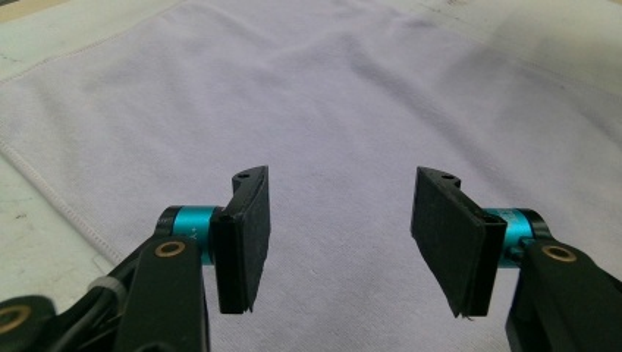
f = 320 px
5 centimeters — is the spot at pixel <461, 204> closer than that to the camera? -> no
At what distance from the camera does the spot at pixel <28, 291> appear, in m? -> 0.157 meters
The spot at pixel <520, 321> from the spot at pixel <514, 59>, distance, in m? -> 0.322 meters
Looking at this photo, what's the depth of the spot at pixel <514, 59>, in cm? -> 31.1 centimeters
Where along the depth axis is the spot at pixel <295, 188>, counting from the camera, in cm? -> 20.5 centimeters
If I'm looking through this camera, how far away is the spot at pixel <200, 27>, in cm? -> 30.7 centimeters
